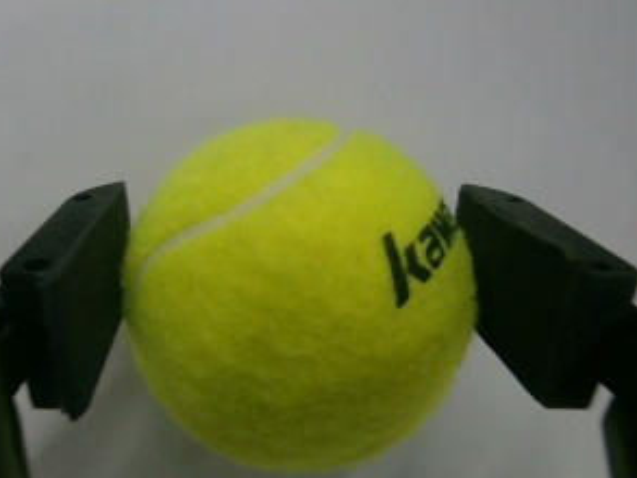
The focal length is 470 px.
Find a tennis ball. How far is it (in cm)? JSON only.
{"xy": [301, 285], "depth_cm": 6.1}
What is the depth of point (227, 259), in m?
0.063
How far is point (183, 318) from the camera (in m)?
0.066
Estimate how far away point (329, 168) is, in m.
0.066
